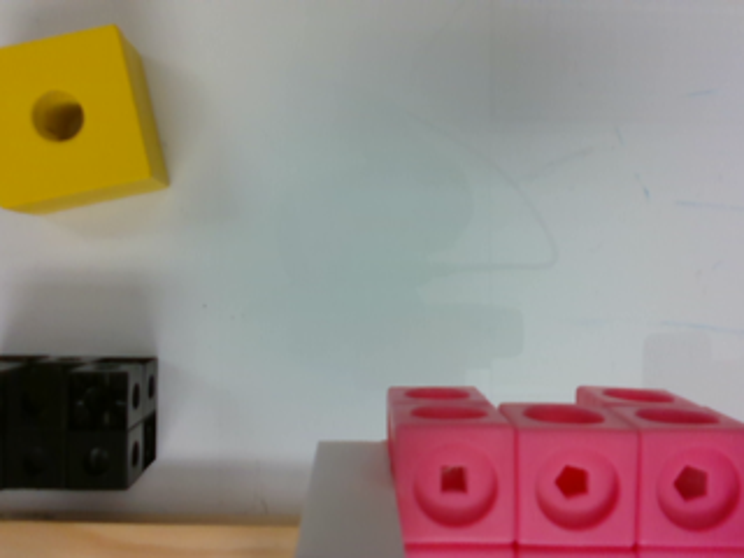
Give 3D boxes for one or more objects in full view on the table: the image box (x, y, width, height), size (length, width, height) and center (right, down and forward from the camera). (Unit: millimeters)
black interlocking cube block: [65, 423, 79, 68], [21, 18, 36], [-87, 57, 245] mm

